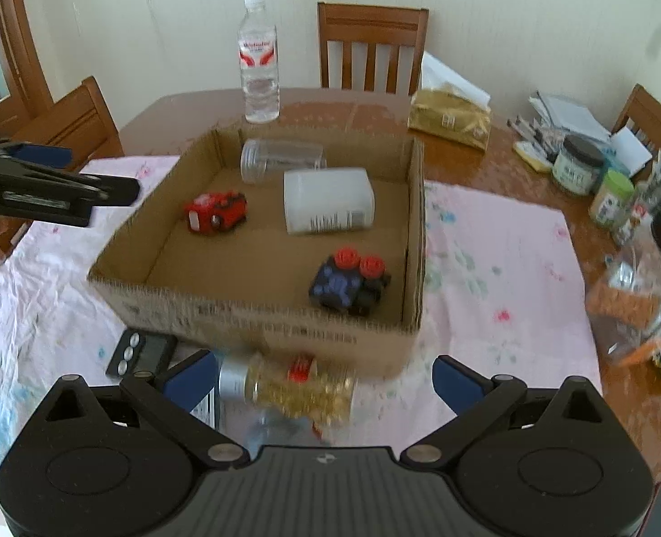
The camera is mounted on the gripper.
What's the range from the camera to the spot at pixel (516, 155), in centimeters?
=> I'd say 46.9 centimeters.
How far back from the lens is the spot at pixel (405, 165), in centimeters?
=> Depth: 37.3 centimeters.
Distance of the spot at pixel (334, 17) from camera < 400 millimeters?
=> No.
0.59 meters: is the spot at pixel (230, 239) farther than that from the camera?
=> No.
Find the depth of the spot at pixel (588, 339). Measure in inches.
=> Estimated at 10.2 inches.
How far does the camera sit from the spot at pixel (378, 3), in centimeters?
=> It's 91.3 centimeters away.
